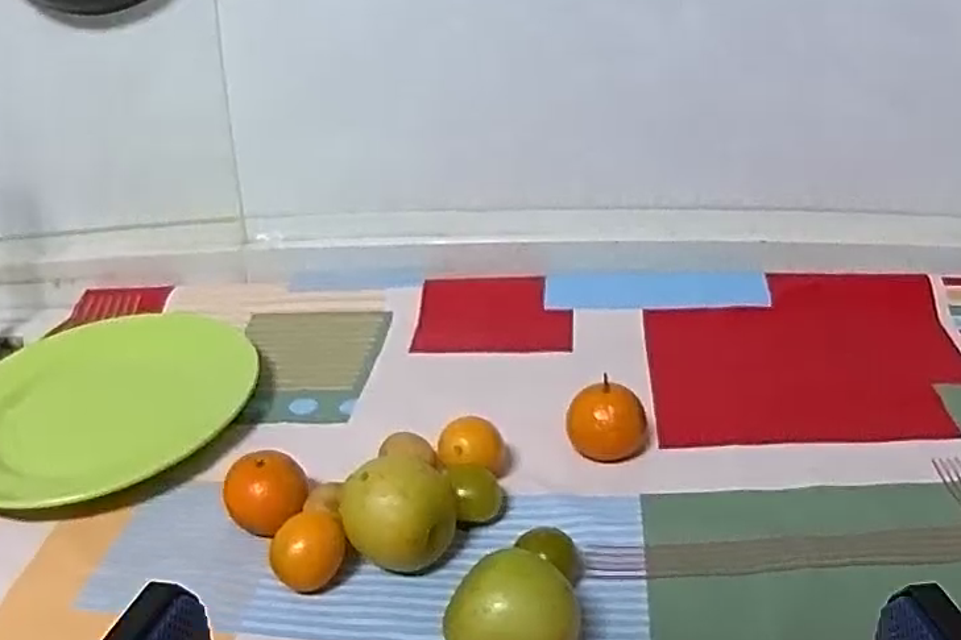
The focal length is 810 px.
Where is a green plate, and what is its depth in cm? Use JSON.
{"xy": [102, 406], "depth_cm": 45.5}
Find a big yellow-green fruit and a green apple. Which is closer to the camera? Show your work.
Big yellow-green fruit: at (512, 620), depth ~ 27.0 cm
Green apple: at (394, 507), depth ~ 32.5 cm
Depths: 27.0 < 32.5
Closer to the camera: big yellow-green fruit
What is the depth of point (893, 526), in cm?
35.4
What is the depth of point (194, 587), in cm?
32.9
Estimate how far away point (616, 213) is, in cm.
58.2
